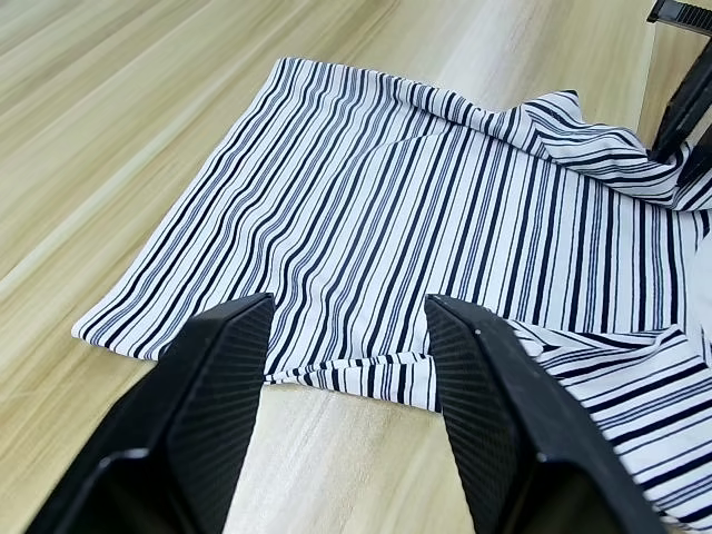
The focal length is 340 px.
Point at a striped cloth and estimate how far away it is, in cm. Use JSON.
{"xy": [364, 191], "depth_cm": 25.8}
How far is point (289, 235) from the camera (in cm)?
24.3
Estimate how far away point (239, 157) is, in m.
0.285
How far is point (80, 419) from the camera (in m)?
0.192
